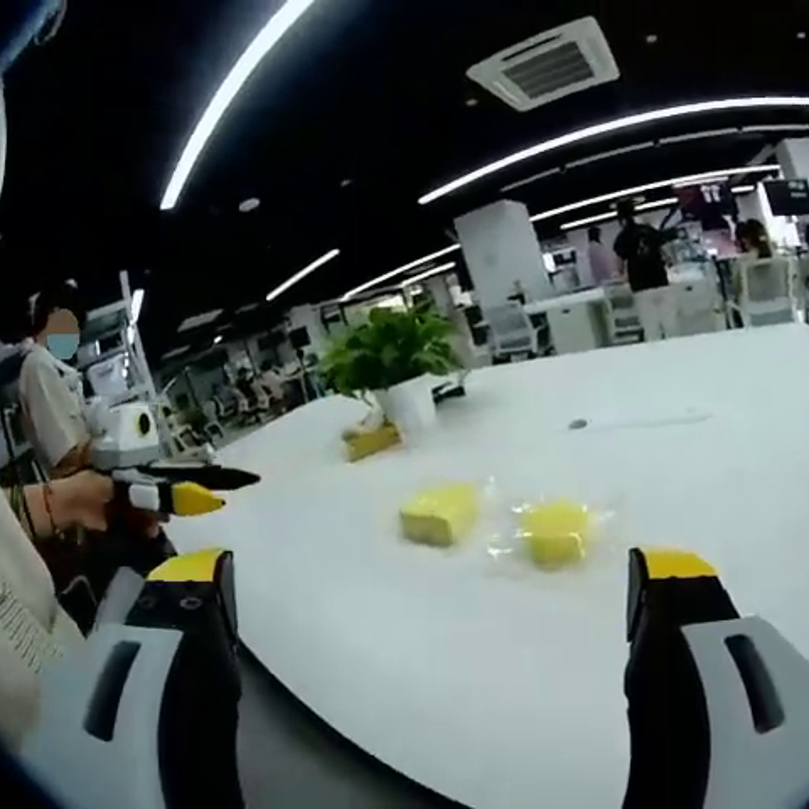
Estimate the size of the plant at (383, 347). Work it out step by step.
True size ≈ 34.9 cm
Opposite edges: (322, 364), (449, 331)
Size in pixels = √((449 − 322)² + (364 − 331)²) = 131 px
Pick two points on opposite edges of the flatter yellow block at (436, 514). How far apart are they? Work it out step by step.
True size ≈ 10.2 cm
Opposite edges: (400, 514), (477, 514)
Size in pixels = 477 − 400 = 77 px
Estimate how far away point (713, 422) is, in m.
0.432
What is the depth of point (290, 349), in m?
5.344
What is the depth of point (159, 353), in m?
4.694
